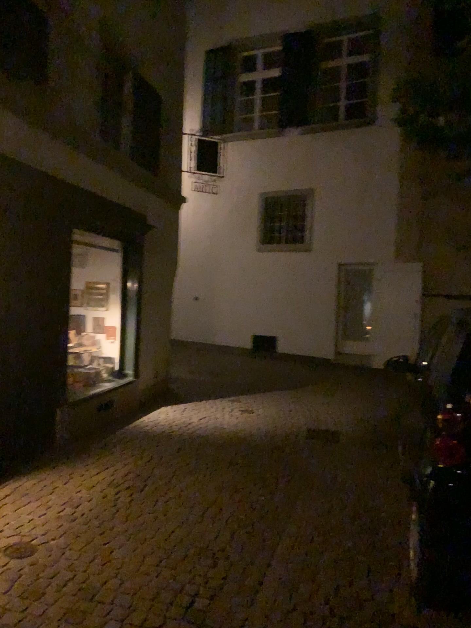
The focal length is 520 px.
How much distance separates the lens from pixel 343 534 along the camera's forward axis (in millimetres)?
3424

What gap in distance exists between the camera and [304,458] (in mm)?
4848

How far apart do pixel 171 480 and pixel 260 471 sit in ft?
2.60

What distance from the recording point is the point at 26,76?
13.3 ft

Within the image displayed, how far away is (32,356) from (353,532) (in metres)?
2.82

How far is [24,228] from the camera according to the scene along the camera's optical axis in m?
4.08

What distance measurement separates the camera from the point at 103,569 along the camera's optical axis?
283 cm

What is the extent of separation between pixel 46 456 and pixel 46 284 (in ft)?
4.80

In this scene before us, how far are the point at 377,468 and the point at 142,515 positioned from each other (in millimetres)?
2183

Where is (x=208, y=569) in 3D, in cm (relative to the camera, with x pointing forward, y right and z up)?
(292, -15, -146)

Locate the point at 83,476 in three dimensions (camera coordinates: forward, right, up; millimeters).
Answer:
(4094, -1182, -1321)

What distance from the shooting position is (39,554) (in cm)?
292

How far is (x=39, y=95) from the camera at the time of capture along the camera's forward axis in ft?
13.5

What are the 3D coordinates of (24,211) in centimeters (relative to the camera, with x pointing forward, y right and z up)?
(404, -162, 74)

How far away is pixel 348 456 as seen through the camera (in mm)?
4910

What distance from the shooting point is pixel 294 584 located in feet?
9.27
